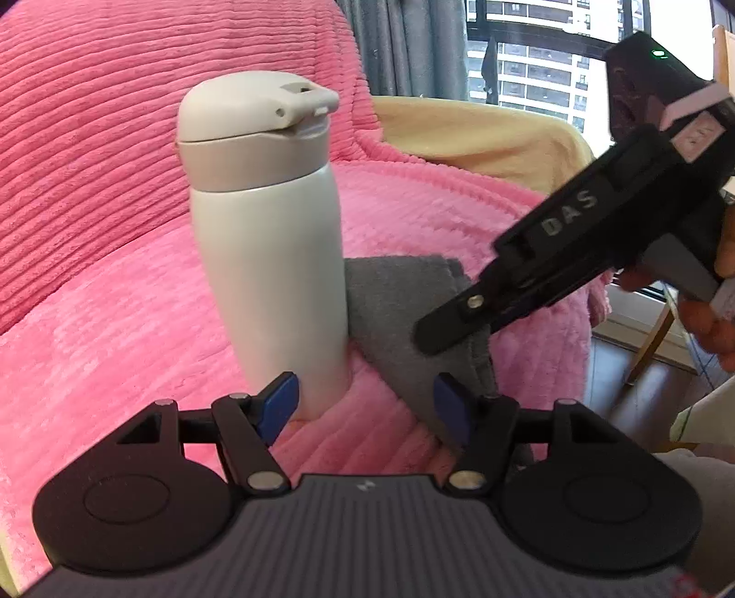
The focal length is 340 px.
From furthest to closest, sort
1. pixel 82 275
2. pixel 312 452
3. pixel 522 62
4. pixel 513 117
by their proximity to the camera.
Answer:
pixel 522 62, pixel 513 117, pixel 82 275, pixel 312 452

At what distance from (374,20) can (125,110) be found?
59.6 cm

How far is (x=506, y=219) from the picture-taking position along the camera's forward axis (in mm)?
454

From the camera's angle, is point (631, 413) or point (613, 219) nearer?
point (613, 219)

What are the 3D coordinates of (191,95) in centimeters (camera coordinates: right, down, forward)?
(-6.1, -7.5, 9.3)

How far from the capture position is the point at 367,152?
69.3 cm

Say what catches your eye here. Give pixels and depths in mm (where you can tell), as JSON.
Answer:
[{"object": "window", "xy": [551, 55]}, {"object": "white bottle", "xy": [271, 257], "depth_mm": 126}, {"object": "pink blanket", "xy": [115, 322], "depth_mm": 285}, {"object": "folded grey cloth", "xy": [404, 313]}]

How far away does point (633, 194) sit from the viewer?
90 millimetres

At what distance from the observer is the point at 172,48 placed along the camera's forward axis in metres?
0.324

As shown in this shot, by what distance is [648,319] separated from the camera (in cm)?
75.6

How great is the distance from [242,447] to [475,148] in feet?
2.175

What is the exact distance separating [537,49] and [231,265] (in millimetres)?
2500

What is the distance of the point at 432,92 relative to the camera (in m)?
0.663

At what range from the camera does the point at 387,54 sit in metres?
0.631

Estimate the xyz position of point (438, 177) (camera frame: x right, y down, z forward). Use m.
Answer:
(0.130, -0.242, 0.597)

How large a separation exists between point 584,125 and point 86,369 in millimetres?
2591

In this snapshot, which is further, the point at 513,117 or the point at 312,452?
the point at 513,117

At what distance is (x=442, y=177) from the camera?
591 mm
